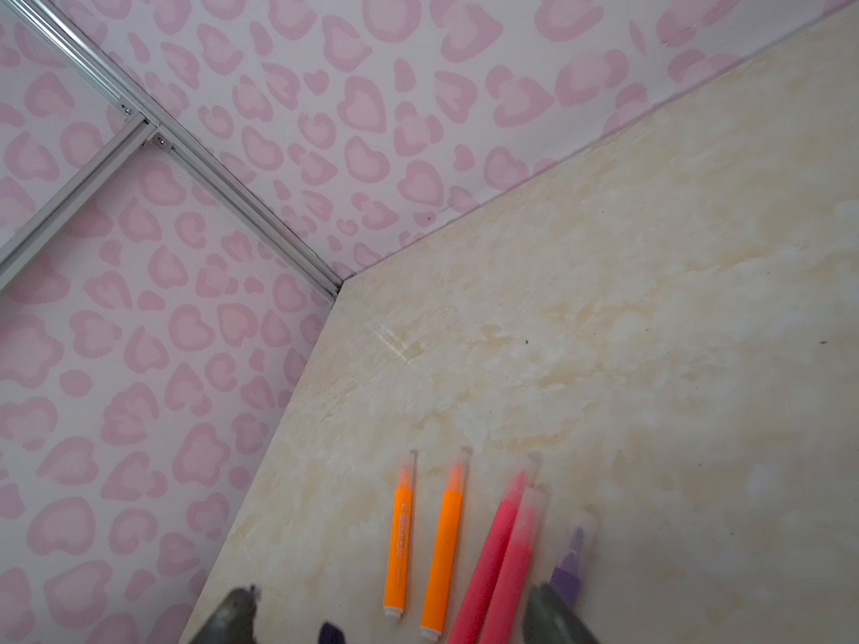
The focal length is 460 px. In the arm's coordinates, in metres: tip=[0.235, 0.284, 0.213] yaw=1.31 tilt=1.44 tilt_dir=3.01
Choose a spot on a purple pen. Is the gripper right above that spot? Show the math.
Purple pen: pixel (567, 578)
Going straight down, the gripper lands: below the picture
Error right in the picture ~ -0.037 m
Error up in the picture ~ 0.095 m
Picture right, in the arm's axes = (cos(yaw), sin(yaw)) = (cos(1.31), sin(1.31)) = (0.258, 0.966)
Picture up, in the arm's axes = (-sin(yaw), cos(yaw)) = (-0.966, 0.258)
Move = error right * picture right + error up * picture up = -0.037 * (0.258, 0.966) + 0.095 * (-0.966, 0.258) = (-0.101, -0.011) m
Goal = tip + move = (0.235, 0.284) + (-0.101, -0.011) = (0.134, 0.273) m
Length of the move = sqrt((-0.101)**2 + (-0.011)**2) = 0.102 m
Lined up (within 0.02 m)? 0.102 >= 0.02, so no
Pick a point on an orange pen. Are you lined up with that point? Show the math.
Orange pen: pixel (452, 503)
Going straight down, the gripper lands: below the picture
Error right in the picture ~ -0.108 m
Error up in the picture ~ 0.177 m
Picture right, in the arm's axes = (cos(yaw), sin(yaw)) = (cos(1.31), sin(1.31)) = (0.258, 0.966)
Picture up, in the arm's axes = (-sin(yaw), cos(yaw)) = (-0.966, 0.258)
Move = error right * picture right + error up * picture up = -0.108 * (0.258, 0.966) + 0.177 * (-0.966, 0.258) = (-0.199, -0.059) m
Goal = tip + move = (0.235, 0.284) + (-0.199, -0.059) = (0.036, 0.225) m
Length of the move = sqrt((-0.199)**2 + (-0.059)**2) = 0.208 m
Lined up (within 0.02 m)? 0.208 >= 0.02, so no
